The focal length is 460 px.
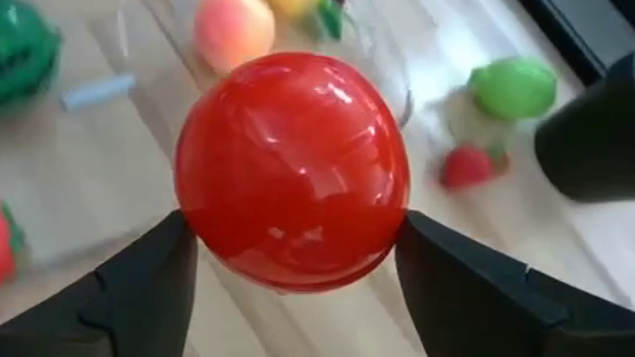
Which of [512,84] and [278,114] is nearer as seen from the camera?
[278,114]

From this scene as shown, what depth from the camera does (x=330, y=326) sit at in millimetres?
286

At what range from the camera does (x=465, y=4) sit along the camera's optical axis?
44.8 centimetres

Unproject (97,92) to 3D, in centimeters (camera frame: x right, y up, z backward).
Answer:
(-13.2, 5.2, -26.2)

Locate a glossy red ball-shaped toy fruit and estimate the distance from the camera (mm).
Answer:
[291,170], 89 mm

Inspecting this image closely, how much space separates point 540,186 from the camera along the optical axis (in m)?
0.410

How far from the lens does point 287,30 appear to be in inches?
13.46

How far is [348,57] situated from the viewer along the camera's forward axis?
1.183 feet

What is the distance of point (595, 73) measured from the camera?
47.9cm

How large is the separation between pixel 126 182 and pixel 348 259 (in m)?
0.196

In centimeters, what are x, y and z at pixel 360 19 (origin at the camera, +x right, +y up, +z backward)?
(3.4, 13.1, -38.0)

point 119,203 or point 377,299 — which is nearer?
point 119,203

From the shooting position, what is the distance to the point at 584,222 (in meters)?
0.420

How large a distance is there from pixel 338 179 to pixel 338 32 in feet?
0.885

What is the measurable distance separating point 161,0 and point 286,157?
0.263 metres

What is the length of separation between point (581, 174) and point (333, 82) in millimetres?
356

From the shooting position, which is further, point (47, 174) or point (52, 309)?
point (47, 174)

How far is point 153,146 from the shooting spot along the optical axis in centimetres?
26.8
